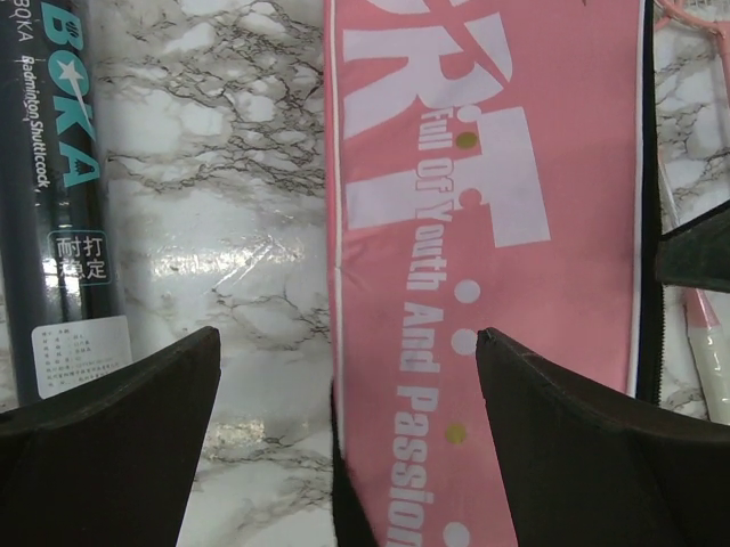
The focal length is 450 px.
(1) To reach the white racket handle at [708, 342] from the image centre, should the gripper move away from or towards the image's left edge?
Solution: away from
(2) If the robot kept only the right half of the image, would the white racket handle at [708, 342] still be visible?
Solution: yes
